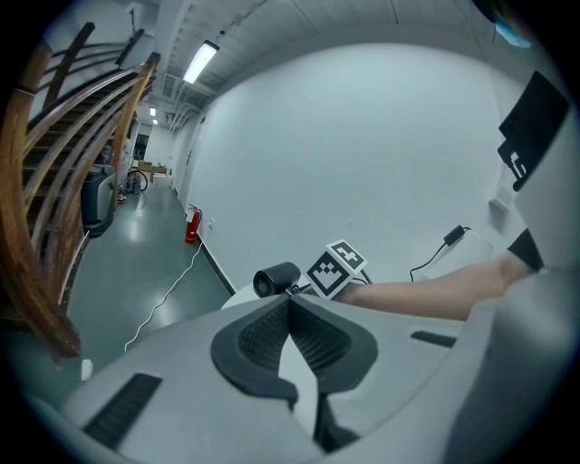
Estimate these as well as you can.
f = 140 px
farther from camera: point <262, 171> than the spot at <276, 279>? Return a boolean. Answer: true
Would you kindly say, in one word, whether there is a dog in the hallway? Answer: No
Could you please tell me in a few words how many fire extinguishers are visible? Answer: One fire extinguisher.
Camera-wise, point <178, 217> or point <186, 236>, which is closer? Answer: point <186, 236>
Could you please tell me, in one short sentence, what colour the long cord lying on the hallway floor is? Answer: The cord on the floor is white.
